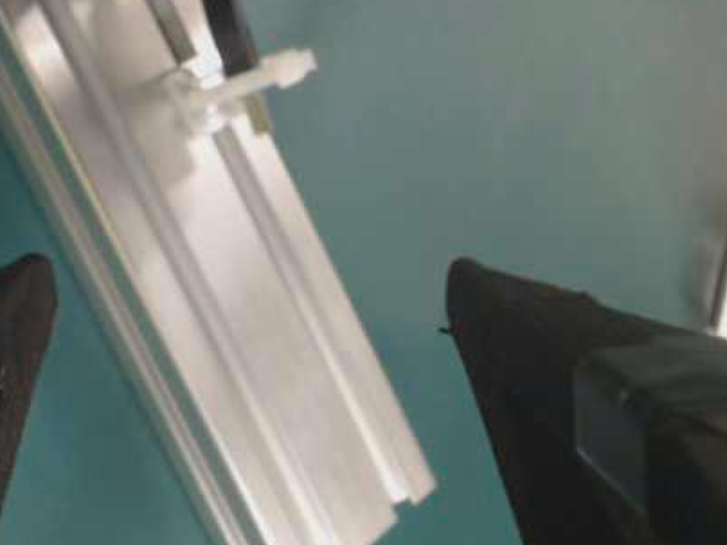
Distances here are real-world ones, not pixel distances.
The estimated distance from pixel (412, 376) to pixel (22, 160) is 14.7 centimetres.
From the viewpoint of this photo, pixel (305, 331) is 31.5 centimetres away.
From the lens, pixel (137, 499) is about 30.6 centimetres away.
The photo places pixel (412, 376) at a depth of 37.5 centimetres.
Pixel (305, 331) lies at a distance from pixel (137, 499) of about 6.3 centimetres.
